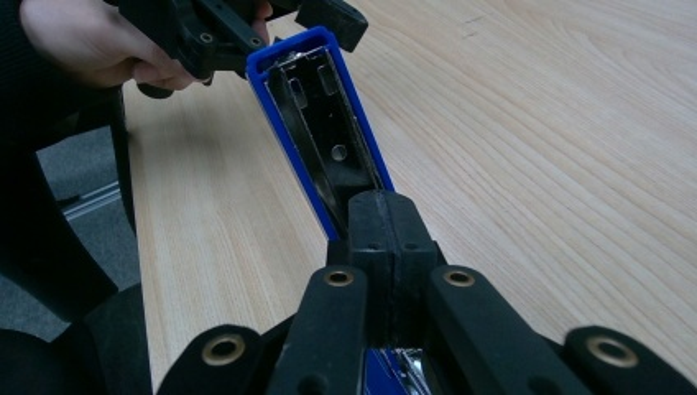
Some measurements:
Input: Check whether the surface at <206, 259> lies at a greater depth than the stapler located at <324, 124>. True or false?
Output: true
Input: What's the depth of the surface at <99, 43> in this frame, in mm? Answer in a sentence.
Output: It's about 192 millimetres away.
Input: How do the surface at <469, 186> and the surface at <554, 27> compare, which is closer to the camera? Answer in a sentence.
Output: The closer one is the surface at <469, 186>.
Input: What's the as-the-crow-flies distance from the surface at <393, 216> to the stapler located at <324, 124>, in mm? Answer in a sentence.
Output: I get 31 millimetres.
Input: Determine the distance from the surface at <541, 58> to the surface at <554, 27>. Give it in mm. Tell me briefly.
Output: 49 millimetres or so.
